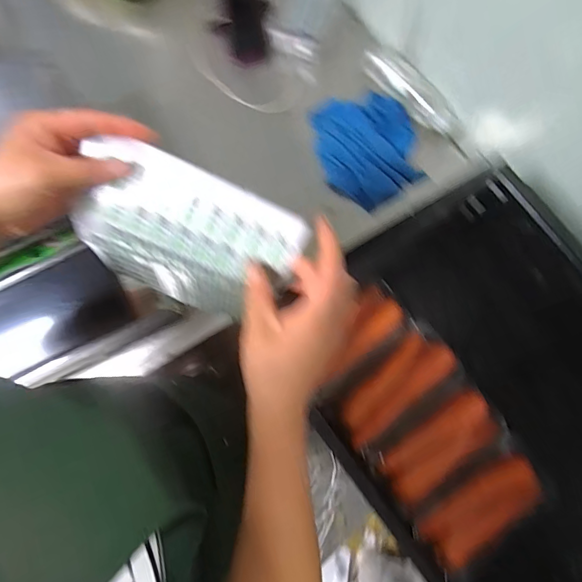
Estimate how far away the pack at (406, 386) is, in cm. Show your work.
Edges: (346, 426), (442, 344)
Actual span ≈ 20.3 cm
Apparent span = √((442 - 346)² + (426 - 344)²) = 126 px
Focal length ≈ 390 px
Depth = focal length · actual span / apparent span = 390 · 20.3 / 126 = 62.8 cm
